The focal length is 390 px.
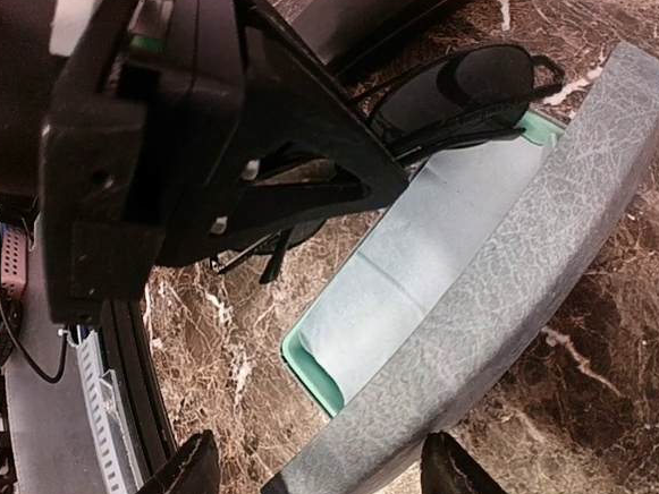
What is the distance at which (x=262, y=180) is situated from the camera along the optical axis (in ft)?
0.395

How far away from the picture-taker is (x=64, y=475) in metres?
0.312

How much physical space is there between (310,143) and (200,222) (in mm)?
33

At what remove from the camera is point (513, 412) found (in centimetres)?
13.5

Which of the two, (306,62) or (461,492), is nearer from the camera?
(461,492)

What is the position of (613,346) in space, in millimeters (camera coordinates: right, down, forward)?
(110, 37, 120)

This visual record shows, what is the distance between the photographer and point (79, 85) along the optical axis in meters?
0.039

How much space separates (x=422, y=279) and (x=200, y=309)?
15.1 centimetres

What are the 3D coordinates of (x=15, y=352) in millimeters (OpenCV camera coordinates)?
(-519, 173, 480)

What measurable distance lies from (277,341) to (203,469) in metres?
0.124

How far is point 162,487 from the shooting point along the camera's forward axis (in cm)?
6.4

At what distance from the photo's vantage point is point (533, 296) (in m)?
0.070

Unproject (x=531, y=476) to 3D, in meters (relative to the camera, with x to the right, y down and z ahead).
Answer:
(0.081, 0.091, 0.122)

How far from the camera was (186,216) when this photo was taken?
89 mm

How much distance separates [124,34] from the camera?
0.158 ft

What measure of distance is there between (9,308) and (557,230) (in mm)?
682

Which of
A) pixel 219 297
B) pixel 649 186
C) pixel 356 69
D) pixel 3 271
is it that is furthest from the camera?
pixel 3 271

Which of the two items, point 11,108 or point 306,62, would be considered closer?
point 11,108

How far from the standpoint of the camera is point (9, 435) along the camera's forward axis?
0.450 meters

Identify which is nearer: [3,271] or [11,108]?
[11,108]

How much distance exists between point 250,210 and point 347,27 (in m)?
0.148

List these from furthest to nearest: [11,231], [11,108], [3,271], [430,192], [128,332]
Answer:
[11,231]
[3,271]
[128,332]
[430,192]
[11,108]

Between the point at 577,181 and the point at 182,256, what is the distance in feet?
0.323
